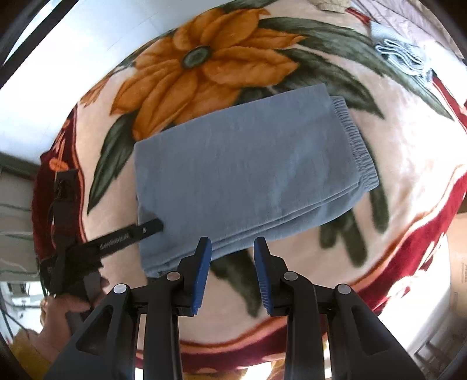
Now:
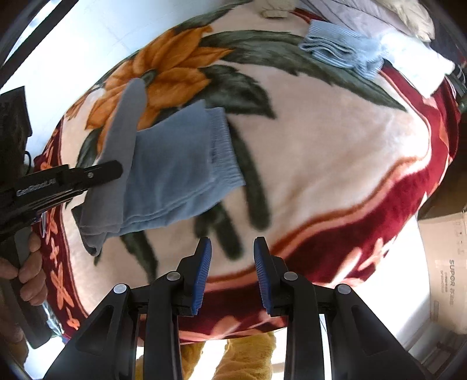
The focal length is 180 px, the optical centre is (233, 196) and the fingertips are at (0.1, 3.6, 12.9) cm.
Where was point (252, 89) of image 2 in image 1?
[353, 83]
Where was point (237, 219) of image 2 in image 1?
[363, 222]
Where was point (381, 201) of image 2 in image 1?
[446, 201]
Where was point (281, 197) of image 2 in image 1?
[396, 198]
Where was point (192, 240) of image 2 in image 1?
[316, 250]
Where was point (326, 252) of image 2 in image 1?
[416, 248]
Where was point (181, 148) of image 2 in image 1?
[307, 140]
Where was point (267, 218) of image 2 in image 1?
[388, 220]
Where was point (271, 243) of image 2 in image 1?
[387, 243]
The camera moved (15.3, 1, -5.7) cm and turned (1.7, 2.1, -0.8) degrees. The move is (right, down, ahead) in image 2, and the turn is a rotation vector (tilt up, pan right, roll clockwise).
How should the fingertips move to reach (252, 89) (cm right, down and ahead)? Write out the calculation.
Same point in image 1: (353, 83)
Lens distortion: too large to triangulate
Estimated depth ≈ 26.5 cm
Right of the camera ≈ 3.2 cm
Down from the camera ≈ -18.1 cm
From the fingertips = (right, down, depth) - fingertips = (3.2, -18.1, 26.5) - (0.1, 3.6, 12.9) = (3.1, -21.7, 13.6) cm
Is that point where the fingertips would close? no
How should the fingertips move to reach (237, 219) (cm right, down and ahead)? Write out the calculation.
Same point in image 1: (363, 222)
Lens distortion: too large to triangulate
Estimated depth ≈ 24.5 cm
Right of the camera = (x - centre x) × depth / focal length = (237 - 233) × 24.5 / 180 = 0.5 cm
Down from the camera = (y - centre y) × depth / focal length = (219 - 196) × 24.5 / 180 = 3.1 cm
From the fingertips = (right, down, depth) - fingertips = (0.5, 3.1, 24.5) - (0.1, 3.6, 12.9) = (0.4, -0.5, 11.6) cm
Is that point where the fingertips would close? no
